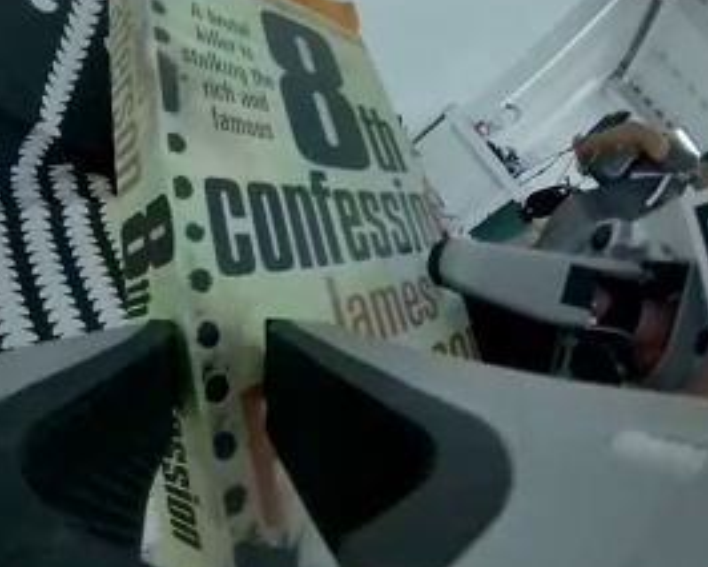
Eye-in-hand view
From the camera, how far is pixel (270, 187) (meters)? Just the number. 0.144
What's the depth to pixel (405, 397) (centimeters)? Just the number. 8.3
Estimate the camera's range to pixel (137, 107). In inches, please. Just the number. 4.5
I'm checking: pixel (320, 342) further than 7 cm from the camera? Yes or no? yes
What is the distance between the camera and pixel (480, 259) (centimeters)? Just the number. 20.7
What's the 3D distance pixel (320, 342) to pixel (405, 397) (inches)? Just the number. 1.3
